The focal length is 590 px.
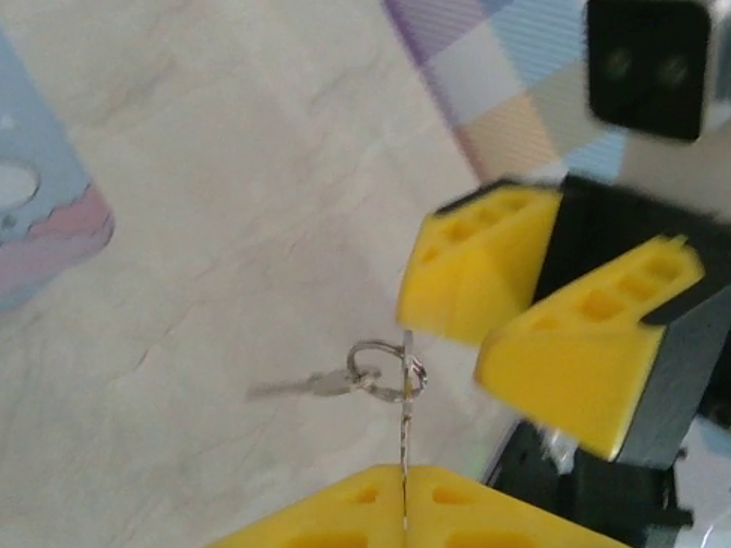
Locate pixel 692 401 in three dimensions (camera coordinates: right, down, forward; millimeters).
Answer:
(84, 33, 145)

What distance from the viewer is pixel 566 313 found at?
0.437ft

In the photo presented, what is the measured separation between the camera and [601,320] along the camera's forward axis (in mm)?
134

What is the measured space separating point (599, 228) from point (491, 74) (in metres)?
0.53

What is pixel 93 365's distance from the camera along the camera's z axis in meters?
0.30

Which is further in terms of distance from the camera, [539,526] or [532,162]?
[532,162]

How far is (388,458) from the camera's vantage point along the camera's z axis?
42.7 centimetres

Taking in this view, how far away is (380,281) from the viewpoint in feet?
1.59

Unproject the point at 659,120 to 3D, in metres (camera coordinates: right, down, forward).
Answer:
(0.086, -0.045, 0.167)

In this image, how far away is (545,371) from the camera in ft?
0.42

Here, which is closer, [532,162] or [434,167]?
[434,167]

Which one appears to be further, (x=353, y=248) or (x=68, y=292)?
(x=353, y=248)

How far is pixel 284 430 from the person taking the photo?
37.2 cm

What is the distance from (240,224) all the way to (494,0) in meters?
0.42

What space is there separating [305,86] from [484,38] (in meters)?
0.27

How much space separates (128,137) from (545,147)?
1.553 ft

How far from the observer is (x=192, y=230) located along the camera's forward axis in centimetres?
37.2
